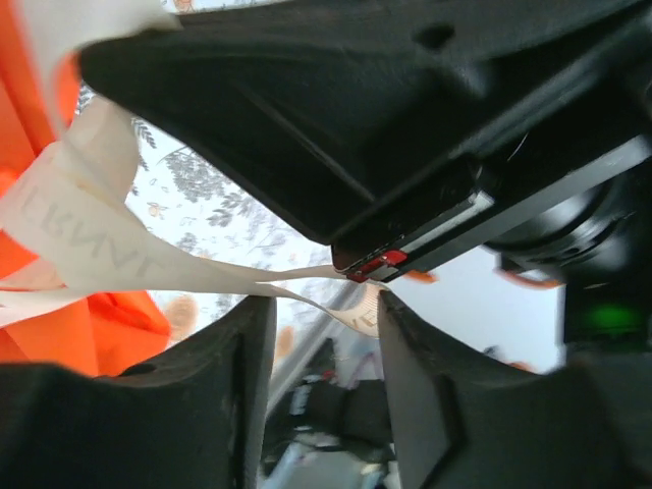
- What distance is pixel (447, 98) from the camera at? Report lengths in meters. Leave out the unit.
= 0.097
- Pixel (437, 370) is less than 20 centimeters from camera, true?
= Yes.
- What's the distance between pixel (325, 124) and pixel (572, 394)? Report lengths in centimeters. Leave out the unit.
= 8.4
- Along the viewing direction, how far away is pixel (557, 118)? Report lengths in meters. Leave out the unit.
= 0.101
